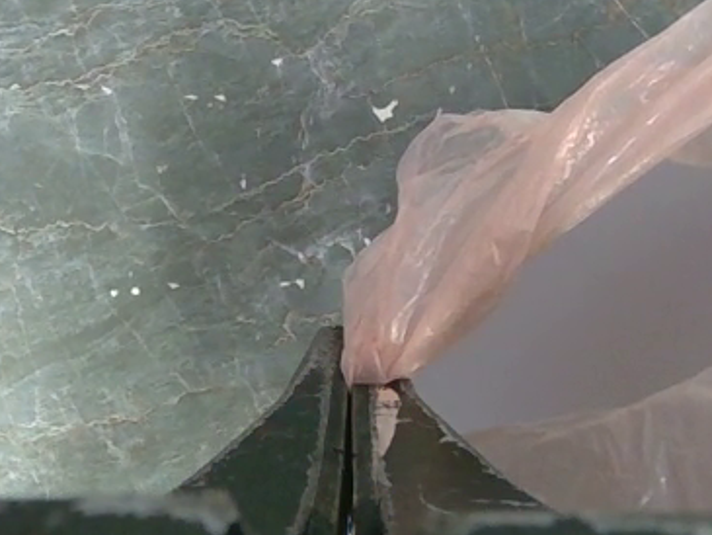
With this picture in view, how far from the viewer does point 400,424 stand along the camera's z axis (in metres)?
0.10

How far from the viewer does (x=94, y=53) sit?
297mm

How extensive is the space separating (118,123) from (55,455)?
0.388ft

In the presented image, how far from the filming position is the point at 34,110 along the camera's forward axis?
0.956ft

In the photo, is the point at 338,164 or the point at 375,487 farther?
the point at 338,164

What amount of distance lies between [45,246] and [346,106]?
0.12 meters

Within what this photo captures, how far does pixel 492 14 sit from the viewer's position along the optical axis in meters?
0.35

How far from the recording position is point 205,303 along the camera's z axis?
311 mm

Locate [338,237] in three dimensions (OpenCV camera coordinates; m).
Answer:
(-0.007, -0.012, 0.326)

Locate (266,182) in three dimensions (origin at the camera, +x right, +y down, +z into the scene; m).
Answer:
(-0.034, -0.032, 0.318)

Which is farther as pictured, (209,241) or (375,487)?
(209,241)

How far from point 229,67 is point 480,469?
253mm

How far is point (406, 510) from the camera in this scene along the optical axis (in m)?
0.07

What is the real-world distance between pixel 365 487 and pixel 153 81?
0.814ft

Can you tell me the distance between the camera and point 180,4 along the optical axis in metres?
0.31

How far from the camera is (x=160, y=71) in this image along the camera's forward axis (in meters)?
0.30

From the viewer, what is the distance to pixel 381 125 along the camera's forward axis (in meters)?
0.33

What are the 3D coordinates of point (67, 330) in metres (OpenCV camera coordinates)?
(-0.101, 0.022, 0.295)

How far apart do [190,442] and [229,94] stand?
0.13m

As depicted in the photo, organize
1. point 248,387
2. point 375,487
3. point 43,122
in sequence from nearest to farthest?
point 375,487
point 43,122
point 248,387

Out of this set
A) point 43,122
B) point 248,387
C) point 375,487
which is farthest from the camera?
point 248,387
